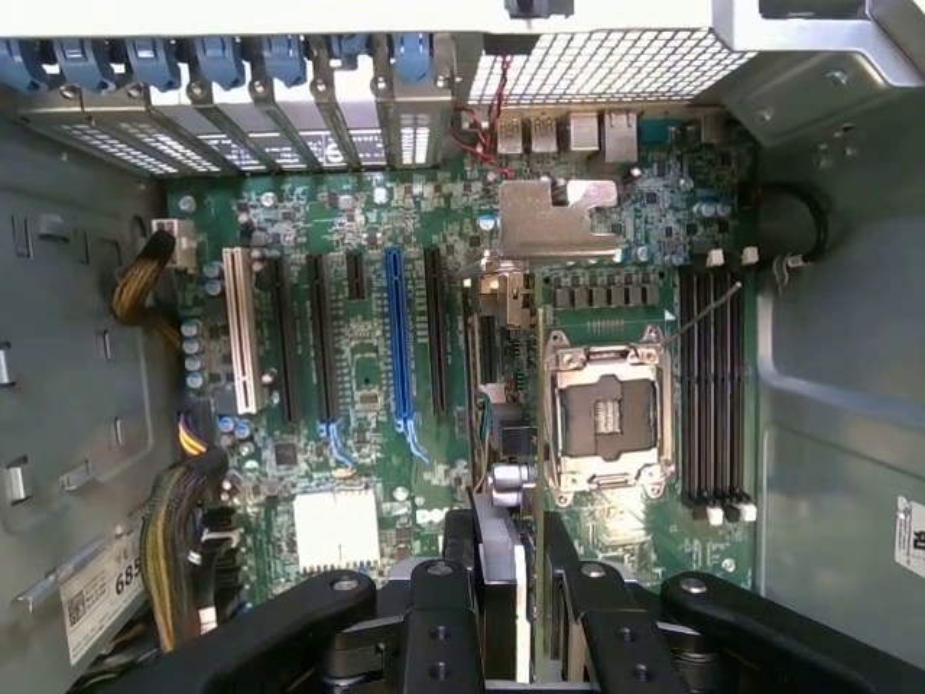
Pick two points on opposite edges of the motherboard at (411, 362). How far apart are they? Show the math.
Actual size ≈ 31.8 cm
Edge pixels: (185, 370), (755, 350)
Size in the image = √((755 − 185)² + (370 − 350)²) = 570 px
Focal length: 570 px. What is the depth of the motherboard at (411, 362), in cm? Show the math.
Distance = focal length × actual size / size in the image = 570 × 31.8 / 570 = 31.8 cm
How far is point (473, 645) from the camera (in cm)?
8.7
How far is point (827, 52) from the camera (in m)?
0.20
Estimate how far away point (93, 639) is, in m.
0.23
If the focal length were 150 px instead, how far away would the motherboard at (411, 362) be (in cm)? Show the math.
Distance = focal length × actual size / size in the image = 150 × 31.8 / 570 = 8.4 cm
